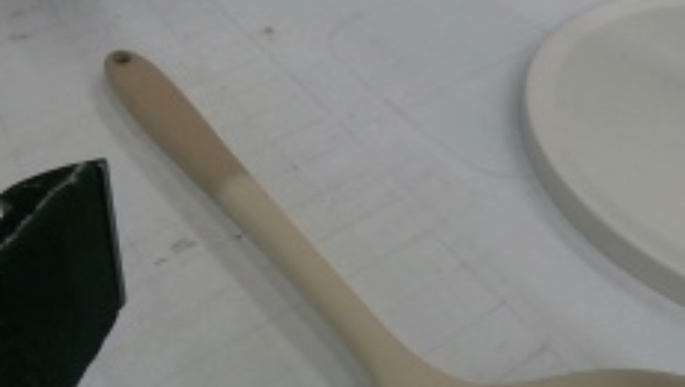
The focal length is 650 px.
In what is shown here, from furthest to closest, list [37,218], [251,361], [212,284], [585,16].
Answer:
[585,16], [212,284], [251,361], [37,218]

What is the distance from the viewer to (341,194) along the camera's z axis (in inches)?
10.12

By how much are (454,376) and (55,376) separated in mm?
147

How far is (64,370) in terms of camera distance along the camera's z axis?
0.251 feet

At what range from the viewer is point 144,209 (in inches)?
10.09

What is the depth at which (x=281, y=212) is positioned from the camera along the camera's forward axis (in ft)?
0.785

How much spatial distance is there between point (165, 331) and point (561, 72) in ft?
0.648

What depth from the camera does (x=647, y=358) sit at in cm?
20.2

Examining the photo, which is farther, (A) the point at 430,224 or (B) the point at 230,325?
(A) the point at 430,224

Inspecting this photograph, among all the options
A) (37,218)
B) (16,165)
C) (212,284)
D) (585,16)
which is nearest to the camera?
(37,218)

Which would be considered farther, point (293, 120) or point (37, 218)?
point (293, 120)

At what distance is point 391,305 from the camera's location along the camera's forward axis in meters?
0.220

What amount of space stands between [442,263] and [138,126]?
0.152m

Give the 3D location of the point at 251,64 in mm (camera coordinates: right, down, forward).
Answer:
(-45, -65, 321)

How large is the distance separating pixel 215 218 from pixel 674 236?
6.47 inches

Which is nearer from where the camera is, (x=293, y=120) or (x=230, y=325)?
(x=230, y=325)

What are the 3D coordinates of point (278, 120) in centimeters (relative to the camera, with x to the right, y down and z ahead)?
(-2.9, -3.3, 29.0)

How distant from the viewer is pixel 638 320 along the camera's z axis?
0.695 feet

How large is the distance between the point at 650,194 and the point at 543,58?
89 mm

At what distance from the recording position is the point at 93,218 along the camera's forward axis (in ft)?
0.273

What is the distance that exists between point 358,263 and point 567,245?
7.5 cm

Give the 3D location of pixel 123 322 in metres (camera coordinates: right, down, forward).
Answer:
(-0.073, 0.043, 0.221)

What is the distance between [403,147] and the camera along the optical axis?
0.275m
